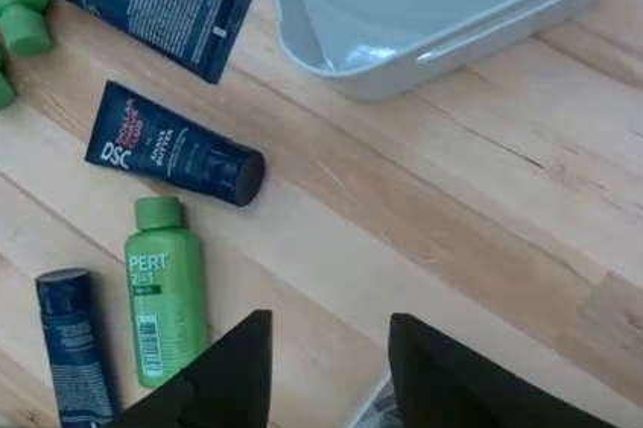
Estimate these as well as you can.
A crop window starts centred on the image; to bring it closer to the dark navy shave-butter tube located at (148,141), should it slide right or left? left
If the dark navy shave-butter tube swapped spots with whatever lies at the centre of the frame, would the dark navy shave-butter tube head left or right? right
